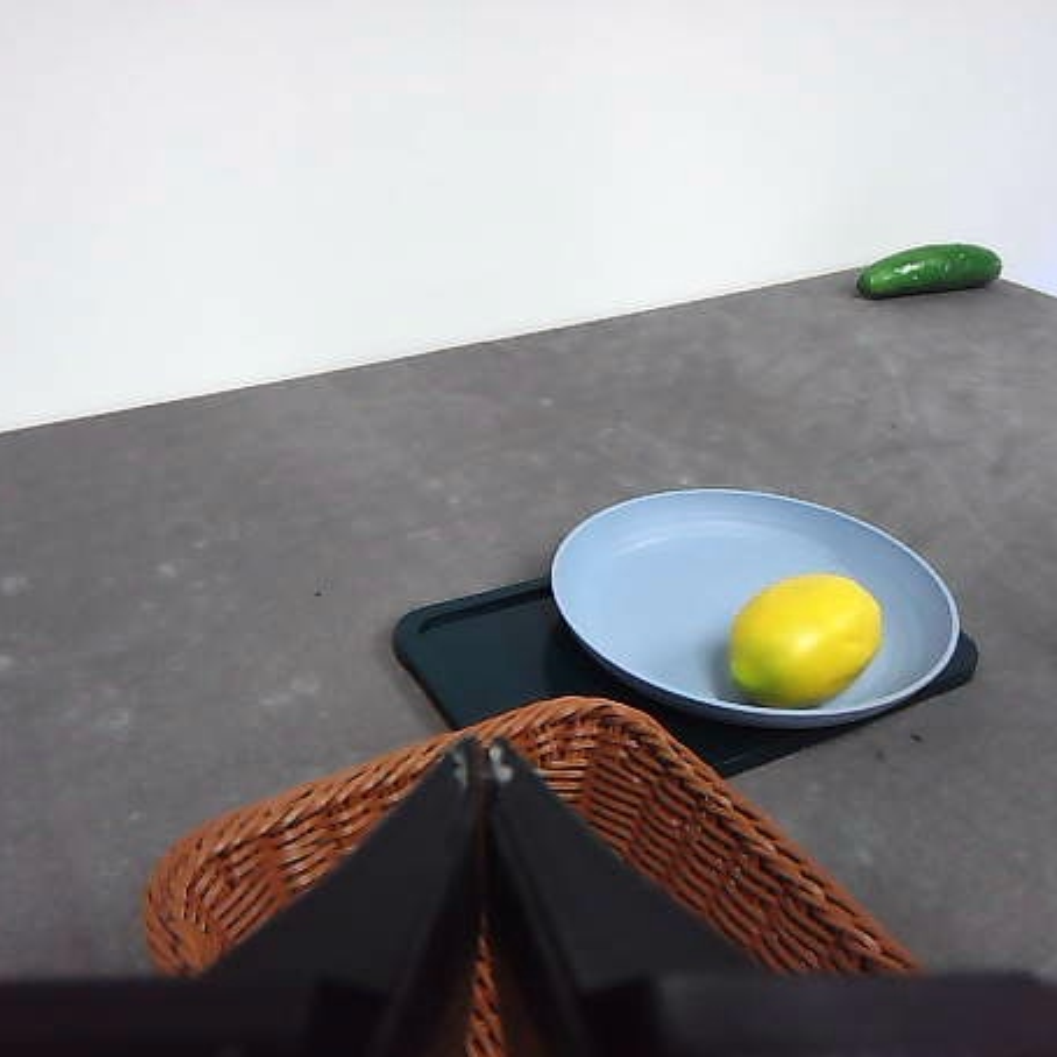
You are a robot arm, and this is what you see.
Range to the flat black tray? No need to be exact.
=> 531mm.
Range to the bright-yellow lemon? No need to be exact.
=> 483mm.
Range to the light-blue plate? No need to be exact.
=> 606mm.
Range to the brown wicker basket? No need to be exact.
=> 394mm.
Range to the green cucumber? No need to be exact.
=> 1014mm.
